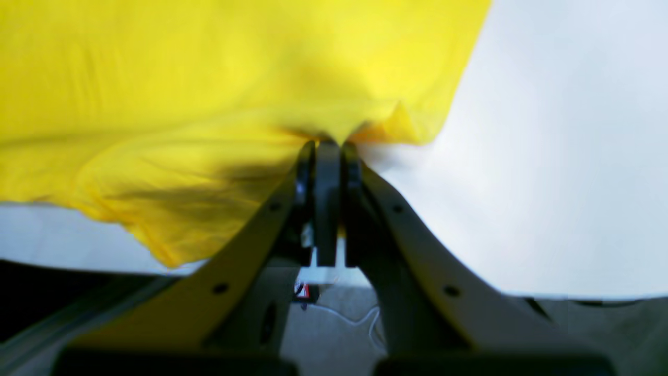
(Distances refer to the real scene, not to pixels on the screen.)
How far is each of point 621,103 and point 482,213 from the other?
0.334 feet

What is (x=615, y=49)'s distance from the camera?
0.163 m

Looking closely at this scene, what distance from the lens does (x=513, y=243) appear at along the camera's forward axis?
20.0 centimetres

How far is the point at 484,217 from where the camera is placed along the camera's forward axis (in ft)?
0.653

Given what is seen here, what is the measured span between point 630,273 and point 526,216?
81 millimetres

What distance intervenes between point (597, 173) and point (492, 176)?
0.062m

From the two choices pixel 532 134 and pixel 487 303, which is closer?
pixel 487 303

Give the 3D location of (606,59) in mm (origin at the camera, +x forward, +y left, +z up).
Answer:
(165, -159, 76)

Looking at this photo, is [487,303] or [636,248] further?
[636,248]

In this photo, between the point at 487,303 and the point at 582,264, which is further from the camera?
the point at 582,264

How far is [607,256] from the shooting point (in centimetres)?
19.3

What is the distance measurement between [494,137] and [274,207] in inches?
6.39

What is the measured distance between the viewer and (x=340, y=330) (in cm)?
112.2

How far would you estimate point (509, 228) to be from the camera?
7.82 inches

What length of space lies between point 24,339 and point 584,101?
1.475 feet

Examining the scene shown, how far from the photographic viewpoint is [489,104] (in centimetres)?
18.1

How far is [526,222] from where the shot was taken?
0.196m

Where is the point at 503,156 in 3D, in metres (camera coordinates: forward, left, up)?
(0.188, -0.111, 0.021)

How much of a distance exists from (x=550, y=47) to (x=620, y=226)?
0.414ft

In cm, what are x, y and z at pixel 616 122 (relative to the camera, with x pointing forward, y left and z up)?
(17.2, -17.1, 4.0)

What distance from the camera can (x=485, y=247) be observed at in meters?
0.203
